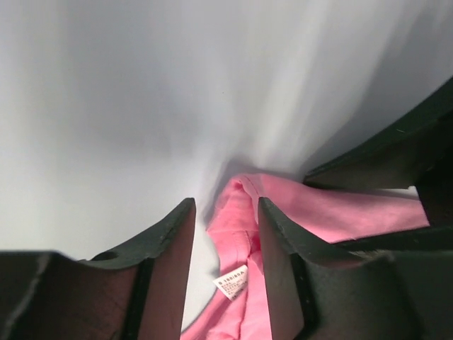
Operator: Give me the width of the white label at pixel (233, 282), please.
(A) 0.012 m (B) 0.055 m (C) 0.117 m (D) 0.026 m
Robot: D
